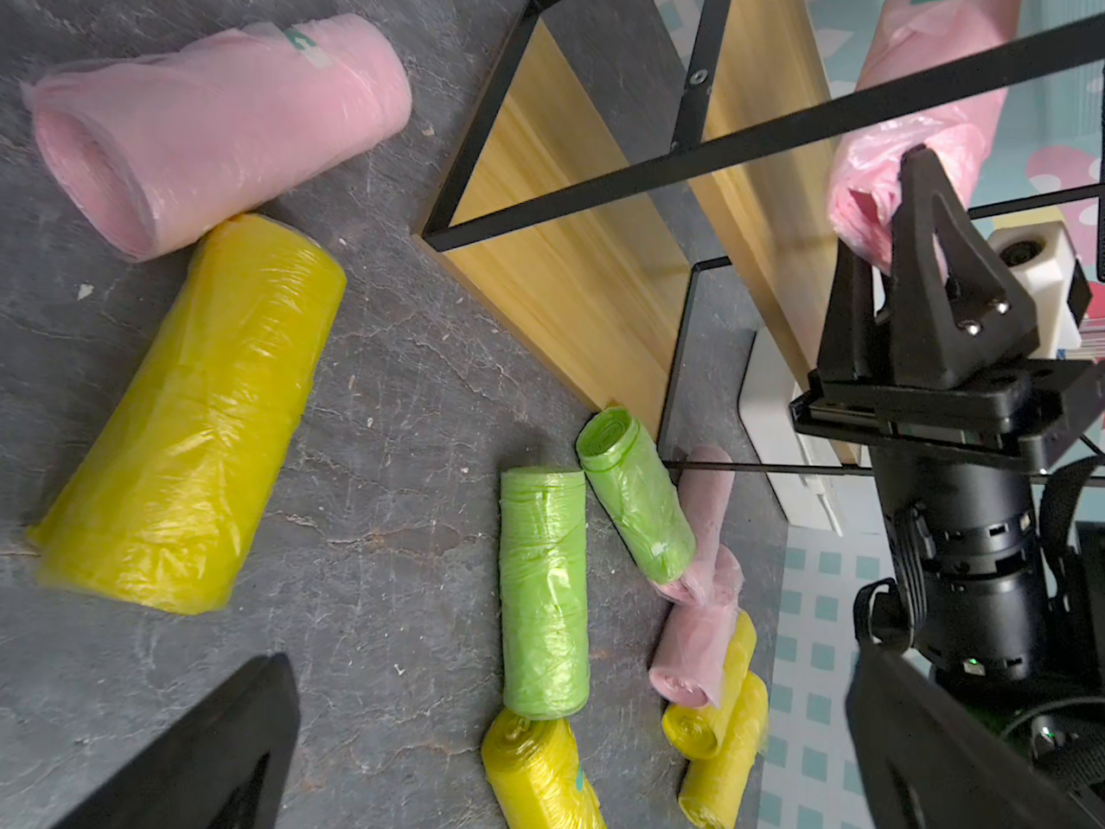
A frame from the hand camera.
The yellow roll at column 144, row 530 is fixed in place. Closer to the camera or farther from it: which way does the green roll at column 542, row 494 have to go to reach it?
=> closer
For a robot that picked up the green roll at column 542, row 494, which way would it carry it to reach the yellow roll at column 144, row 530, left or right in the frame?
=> left
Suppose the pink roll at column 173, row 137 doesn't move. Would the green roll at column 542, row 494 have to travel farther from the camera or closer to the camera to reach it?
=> closer
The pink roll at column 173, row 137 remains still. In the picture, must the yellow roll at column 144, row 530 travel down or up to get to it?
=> up
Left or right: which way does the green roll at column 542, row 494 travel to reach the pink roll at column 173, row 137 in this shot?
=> left
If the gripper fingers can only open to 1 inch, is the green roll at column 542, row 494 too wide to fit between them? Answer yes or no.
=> Yes
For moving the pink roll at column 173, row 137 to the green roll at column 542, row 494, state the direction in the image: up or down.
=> down
